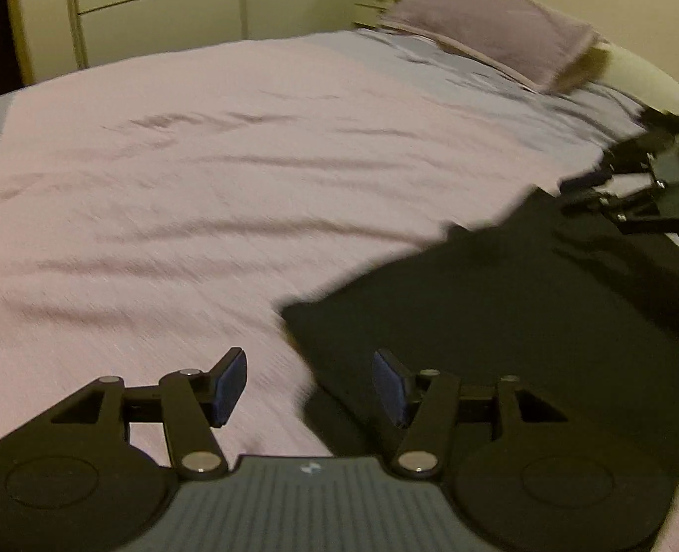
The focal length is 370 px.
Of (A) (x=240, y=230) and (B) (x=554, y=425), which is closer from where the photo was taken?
(B) (x=554, y=425)

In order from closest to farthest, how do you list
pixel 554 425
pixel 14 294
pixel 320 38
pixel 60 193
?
1. pixel 554 425
2. pixel 14 294
3. pixel 60 193
4. pixel 320 38

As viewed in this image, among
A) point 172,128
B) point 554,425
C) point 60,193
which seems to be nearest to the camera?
point 554,425

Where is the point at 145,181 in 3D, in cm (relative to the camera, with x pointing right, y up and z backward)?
(-22.5, 11.2, -38.4)

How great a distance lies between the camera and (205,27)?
1571 millimetres

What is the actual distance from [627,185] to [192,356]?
73.8 cm

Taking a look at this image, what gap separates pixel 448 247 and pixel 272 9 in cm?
202.5

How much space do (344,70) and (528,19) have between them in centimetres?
77.6

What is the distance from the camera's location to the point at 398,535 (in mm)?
46

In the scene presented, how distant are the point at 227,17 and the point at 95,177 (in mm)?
1775

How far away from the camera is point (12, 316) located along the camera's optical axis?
235 mm

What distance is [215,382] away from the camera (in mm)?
102

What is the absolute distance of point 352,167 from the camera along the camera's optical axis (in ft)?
1.43

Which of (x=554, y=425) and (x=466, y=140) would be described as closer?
(x=554, y=425)

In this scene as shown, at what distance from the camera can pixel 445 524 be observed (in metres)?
0.05

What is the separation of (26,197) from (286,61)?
26.14 inches

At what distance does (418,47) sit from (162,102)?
34.47 inches

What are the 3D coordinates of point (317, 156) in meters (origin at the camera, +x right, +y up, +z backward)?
(-0.026, 0.147, -0.444)

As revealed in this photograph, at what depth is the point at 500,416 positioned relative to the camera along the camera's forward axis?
77mm

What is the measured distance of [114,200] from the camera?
13.94 inches

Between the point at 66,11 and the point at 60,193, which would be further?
the point at 66,11

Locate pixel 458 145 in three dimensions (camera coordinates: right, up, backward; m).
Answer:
(0.183, 0.197, -0.522)

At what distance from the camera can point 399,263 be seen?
31.6 cm
